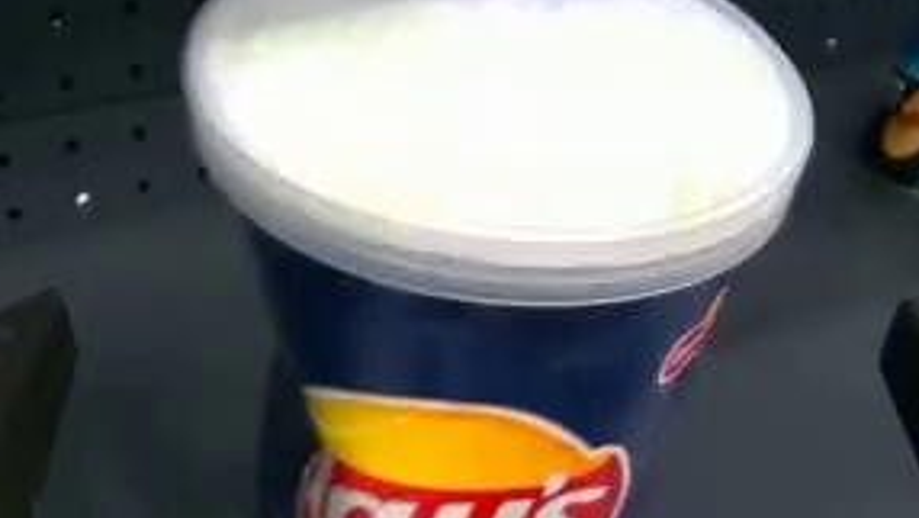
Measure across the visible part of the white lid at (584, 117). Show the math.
Physical size ≈ 6.8 cm
Endpoints: (188, 95), (811, 131)
Size in the image = √((811 − 188)² + (131 − 95)²) = 624 px
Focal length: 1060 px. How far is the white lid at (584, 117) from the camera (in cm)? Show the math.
Depth = focal length × physical size / size in the image = 1060 × 6.8 / 624 = 11.6 cm
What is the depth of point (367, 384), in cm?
11.7
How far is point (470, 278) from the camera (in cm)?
10.2
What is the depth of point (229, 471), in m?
0.34
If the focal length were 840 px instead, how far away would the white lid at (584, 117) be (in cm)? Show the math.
Depth = focal length × physical size / size in the image = 840 × 6.8 / 624 = 9.2 cm
